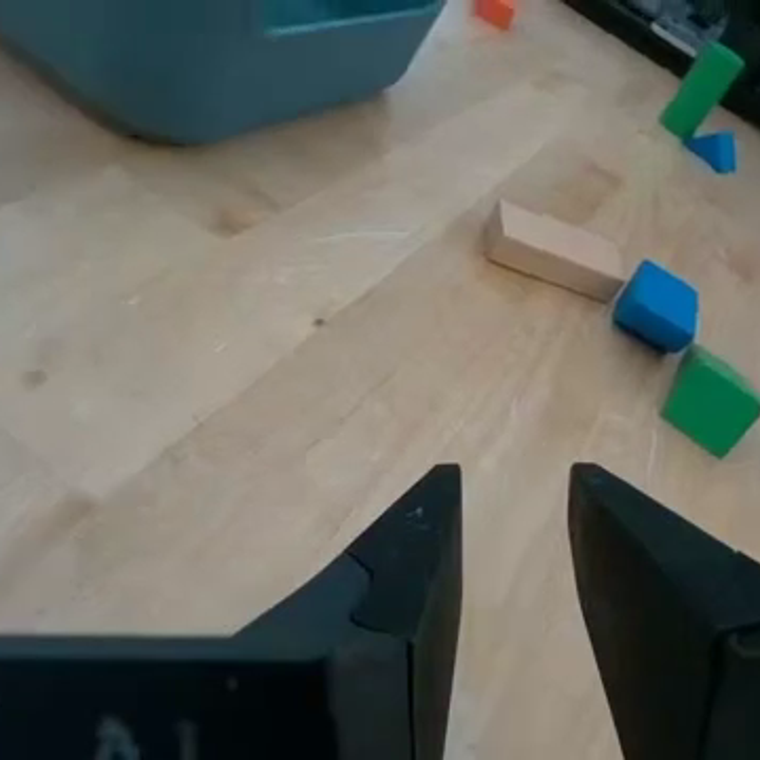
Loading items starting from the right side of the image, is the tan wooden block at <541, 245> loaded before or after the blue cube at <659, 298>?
After.
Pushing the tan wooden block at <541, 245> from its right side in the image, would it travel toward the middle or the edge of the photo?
The middle.
